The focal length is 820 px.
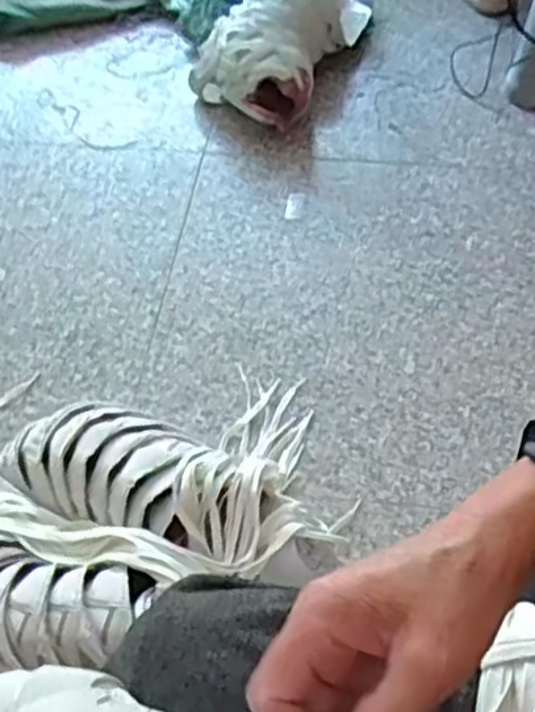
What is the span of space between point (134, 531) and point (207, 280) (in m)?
0.477

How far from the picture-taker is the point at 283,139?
135.1 centimetres

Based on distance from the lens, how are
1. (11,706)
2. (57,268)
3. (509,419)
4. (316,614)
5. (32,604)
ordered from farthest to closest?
(57,268) > (509,419) > (32,604) > (11,706) > (316,614)

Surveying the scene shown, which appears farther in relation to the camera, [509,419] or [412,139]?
[412,139]

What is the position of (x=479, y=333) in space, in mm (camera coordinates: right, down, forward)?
(285, -30, 1085)

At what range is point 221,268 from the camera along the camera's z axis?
1200 mm

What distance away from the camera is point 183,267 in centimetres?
120.8

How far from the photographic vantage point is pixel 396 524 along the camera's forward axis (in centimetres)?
94.3

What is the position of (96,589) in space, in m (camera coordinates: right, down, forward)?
(-0.164, 0.226, 0.780)

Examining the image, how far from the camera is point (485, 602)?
0.295 meters

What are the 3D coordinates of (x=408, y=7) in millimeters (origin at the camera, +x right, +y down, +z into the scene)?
(256, -616, 1526)

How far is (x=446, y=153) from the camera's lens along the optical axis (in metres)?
1.297

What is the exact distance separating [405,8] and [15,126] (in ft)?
2.322

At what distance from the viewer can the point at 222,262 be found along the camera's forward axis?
3.956 ft

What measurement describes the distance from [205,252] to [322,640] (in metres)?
0.962

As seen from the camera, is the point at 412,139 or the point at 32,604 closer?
the point at 32,604

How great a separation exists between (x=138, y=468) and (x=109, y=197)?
60.3 centimetres

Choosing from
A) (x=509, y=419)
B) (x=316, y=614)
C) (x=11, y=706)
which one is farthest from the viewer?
(x=509, y=419)

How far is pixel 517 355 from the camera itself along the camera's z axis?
1.061 meters

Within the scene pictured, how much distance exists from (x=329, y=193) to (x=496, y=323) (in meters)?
0.338

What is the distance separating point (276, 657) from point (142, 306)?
903mm

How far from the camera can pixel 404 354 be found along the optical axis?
1.081 meters

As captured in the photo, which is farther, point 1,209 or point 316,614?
point 1,209
